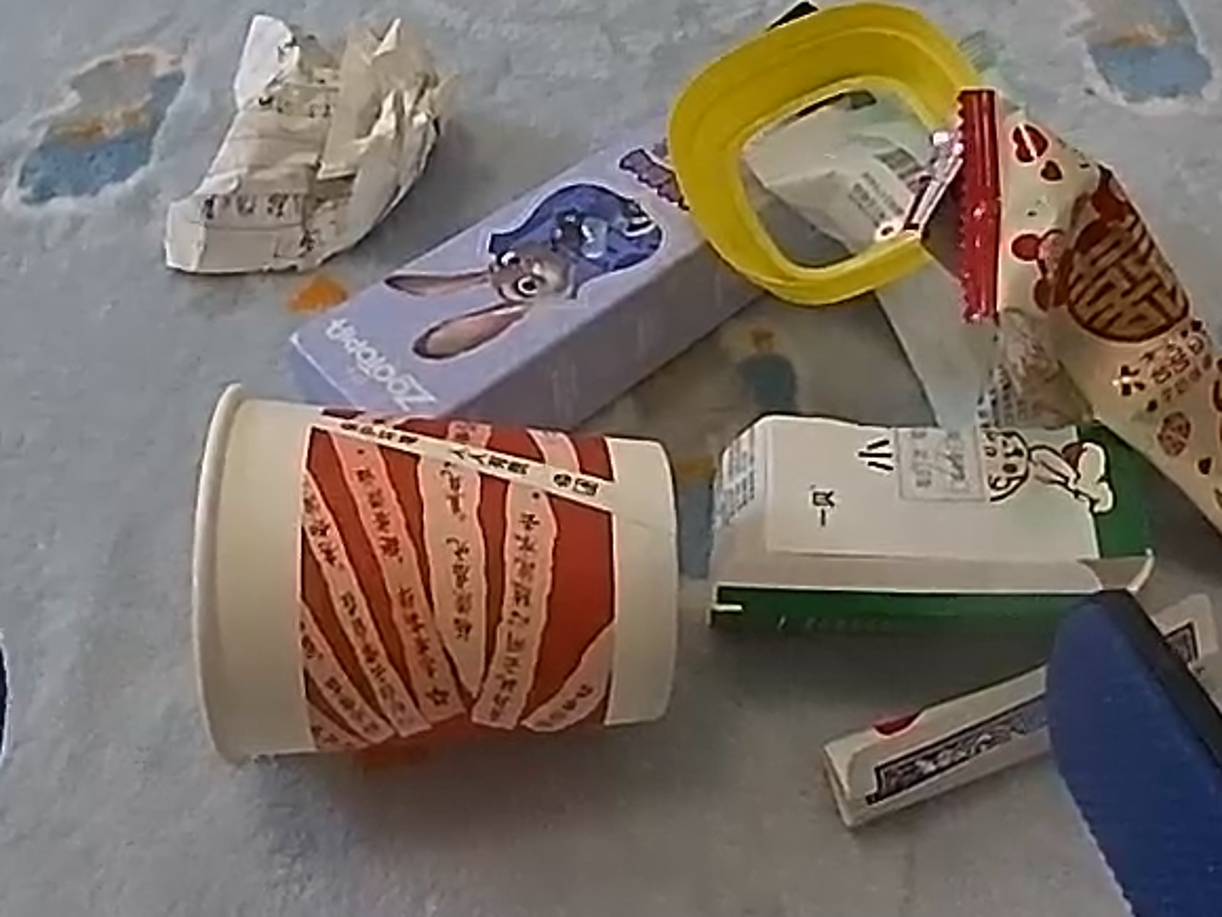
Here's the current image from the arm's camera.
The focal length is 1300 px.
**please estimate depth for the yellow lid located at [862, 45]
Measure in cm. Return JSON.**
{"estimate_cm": 30.3}

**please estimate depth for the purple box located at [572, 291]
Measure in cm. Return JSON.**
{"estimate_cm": 28.9}

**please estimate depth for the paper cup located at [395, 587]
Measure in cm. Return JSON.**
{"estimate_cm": 20.7}

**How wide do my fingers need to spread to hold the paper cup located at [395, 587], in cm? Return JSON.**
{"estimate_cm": 5.7}

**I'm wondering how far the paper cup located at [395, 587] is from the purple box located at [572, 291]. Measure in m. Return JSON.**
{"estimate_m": 0.100}

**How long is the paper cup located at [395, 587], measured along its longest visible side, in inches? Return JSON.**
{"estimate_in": 3.1}

